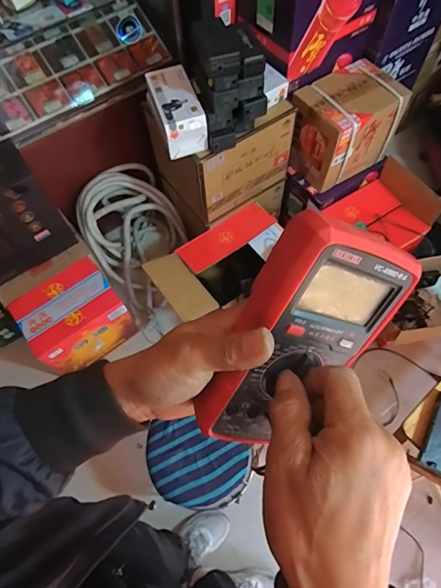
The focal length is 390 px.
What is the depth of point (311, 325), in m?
0.259
